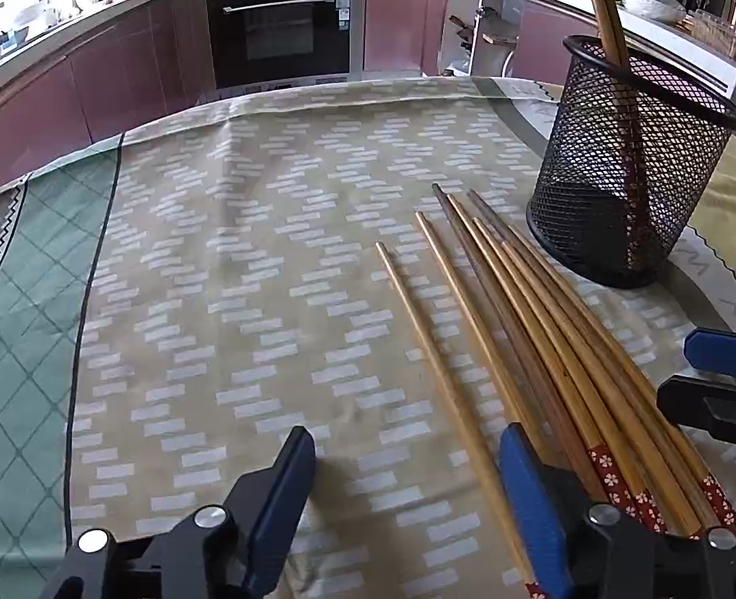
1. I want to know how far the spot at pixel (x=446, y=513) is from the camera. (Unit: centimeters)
11.0 centimeters
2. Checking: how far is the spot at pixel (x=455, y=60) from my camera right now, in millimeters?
1747 millimeters
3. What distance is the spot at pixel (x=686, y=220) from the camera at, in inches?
5.9 inches
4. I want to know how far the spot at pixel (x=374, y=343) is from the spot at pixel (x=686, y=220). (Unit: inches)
6.0 inches
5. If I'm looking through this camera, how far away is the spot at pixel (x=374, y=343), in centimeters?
15.2 centimeters
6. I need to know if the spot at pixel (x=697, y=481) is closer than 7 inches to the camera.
yep
